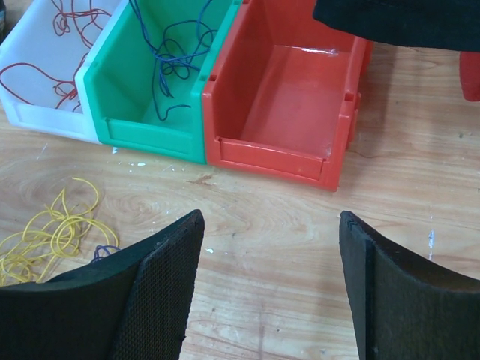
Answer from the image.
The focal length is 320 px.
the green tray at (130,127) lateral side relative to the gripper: left
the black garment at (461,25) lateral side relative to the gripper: right
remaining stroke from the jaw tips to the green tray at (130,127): 0.151 m
